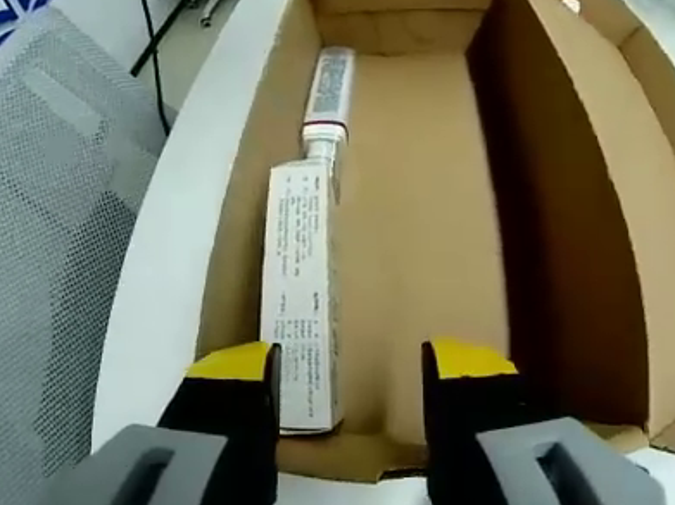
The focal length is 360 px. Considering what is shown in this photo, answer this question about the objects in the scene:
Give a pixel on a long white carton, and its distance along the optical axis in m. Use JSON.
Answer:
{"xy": [297, 295], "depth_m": 0.143}

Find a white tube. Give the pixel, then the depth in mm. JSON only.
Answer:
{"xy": [328, 97], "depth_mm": 225}

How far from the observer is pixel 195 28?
169.5cm

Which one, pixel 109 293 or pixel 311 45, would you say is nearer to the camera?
pixel 311 45

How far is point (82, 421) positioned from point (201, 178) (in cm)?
22.6

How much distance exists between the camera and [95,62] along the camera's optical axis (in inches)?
8.62

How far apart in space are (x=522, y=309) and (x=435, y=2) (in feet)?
0.730

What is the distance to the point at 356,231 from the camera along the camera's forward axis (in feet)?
0.709

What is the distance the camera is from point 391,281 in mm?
202

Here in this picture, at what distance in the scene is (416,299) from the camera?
196 millimetres

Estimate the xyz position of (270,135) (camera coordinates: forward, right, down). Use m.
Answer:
(0.176, -0.035, -0.059)

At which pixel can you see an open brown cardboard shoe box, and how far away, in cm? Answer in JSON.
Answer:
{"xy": [418, 209], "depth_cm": 21.6}

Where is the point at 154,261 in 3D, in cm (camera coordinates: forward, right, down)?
(23.4, -12.8, 1.0)

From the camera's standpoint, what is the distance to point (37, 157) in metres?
0.206

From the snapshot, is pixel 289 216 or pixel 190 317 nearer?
pixel 289 216

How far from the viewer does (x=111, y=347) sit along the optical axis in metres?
0.213

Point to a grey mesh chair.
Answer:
(4, 276)

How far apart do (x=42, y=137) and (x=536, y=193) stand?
1.145 feet

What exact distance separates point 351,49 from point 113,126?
0.708ft

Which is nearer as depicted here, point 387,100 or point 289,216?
point 289,216

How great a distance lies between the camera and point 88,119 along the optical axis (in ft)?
0.771
